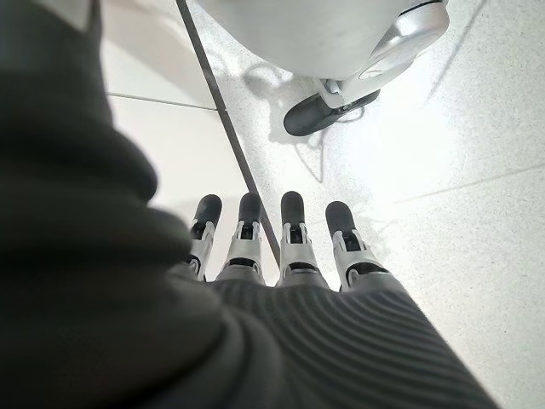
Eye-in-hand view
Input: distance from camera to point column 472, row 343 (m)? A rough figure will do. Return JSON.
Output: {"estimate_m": 0.53}
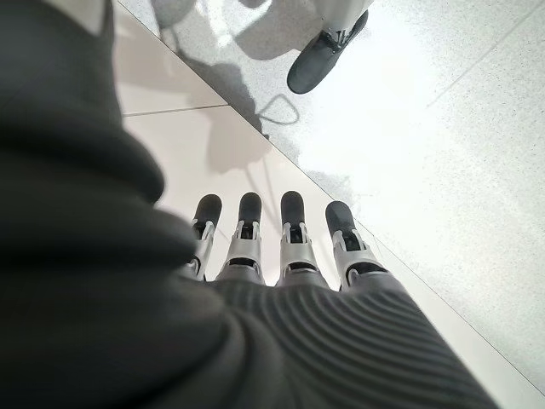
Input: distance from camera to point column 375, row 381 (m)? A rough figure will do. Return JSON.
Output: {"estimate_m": 0.05}
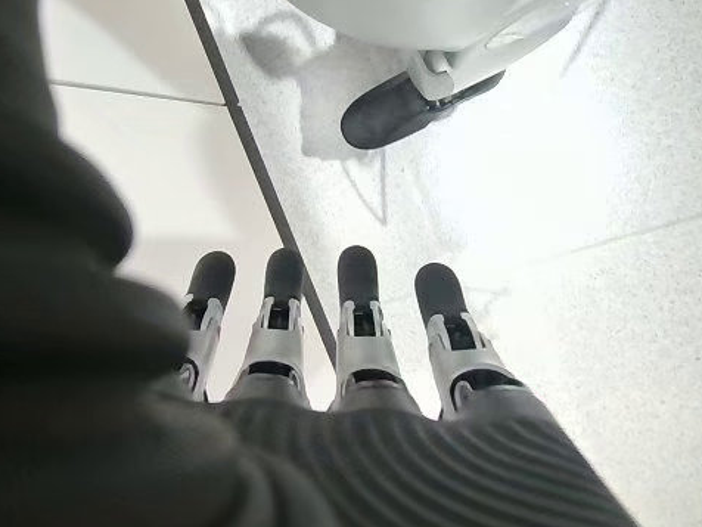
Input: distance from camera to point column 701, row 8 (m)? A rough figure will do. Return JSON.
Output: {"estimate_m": 0.48}
